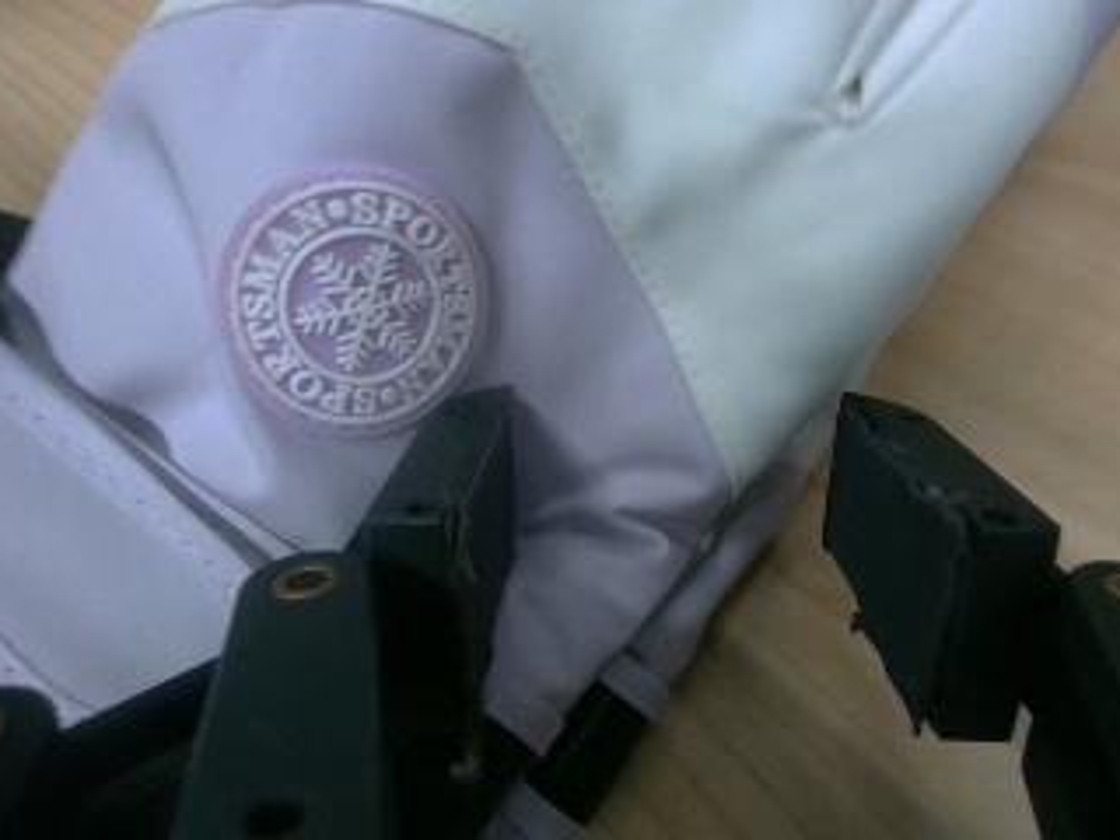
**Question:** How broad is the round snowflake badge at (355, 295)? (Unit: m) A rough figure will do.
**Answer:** About 0.03 m.

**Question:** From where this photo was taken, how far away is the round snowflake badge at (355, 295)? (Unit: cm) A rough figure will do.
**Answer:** About 9 cm.

